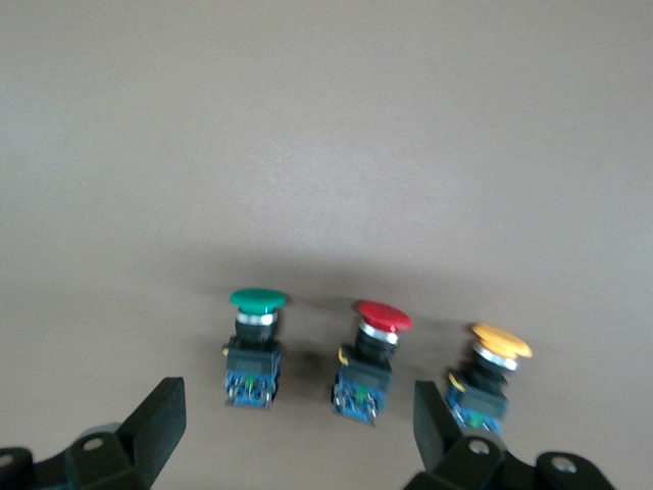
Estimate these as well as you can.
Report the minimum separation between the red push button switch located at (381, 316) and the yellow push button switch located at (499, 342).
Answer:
47 millimetres
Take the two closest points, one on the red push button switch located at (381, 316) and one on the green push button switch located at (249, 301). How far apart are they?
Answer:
52 millimetres
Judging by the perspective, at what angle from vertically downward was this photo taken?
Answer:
3°
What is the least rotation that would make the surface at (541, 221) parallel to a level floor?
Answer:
0°
